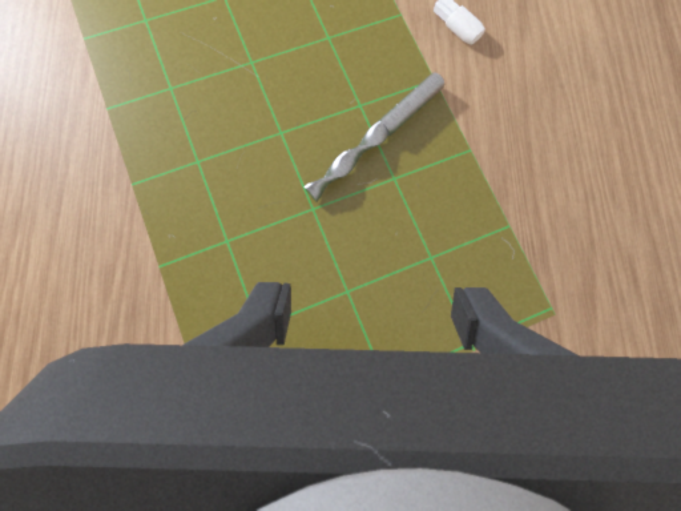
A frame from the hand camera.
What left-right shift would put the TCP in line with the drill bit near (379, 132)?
Right: 0.014 m
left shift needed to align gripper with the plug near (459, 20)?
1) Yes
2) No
2
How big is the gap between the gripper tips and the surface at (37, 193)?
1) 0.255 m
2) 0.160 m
1
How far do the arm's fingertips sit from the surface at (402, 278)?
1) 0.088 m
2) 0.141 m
2
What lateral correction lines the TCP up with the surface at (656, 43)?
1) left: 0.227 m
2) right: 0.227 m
2
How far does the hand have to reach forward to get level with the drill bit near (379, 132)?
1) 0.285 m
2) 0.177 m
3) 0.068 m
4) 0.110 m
2
